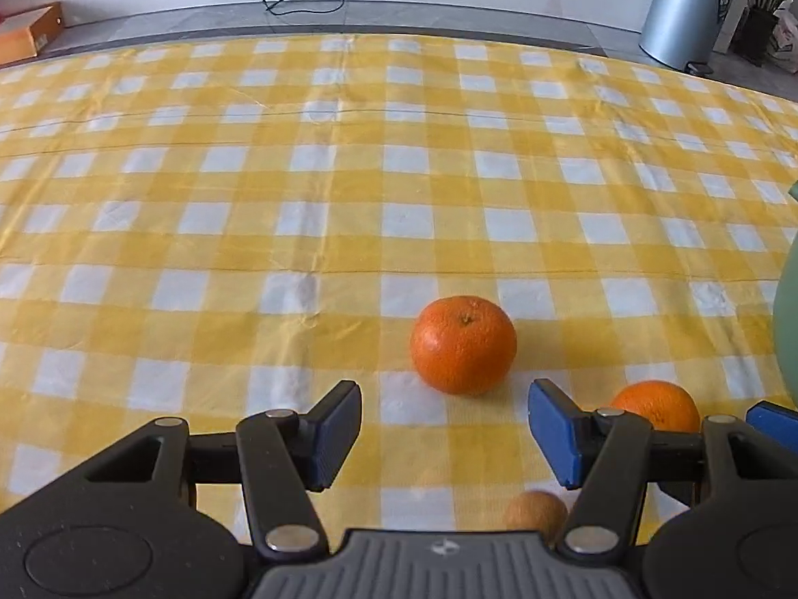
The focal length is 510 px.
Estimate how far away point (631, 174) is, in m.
0.36
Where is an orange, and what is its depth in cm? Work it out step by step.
Location: (462, 338)
Opposite edges: (410, 342), (515, 348)
Apparent span = sqrt((515 - 410)^2 + (348 - 342)^2) = 105 px
Actual span ≈ 4.7 cm
Depth = focal length * actual span / apparent span = 510 * 4.7 / 105 = 22.8 cm
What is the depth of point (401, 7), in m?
1.47
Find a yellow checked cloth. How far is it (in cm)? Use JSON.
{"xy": [208, 234], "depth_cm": 27.9}
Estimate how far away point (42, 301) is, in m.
0.23
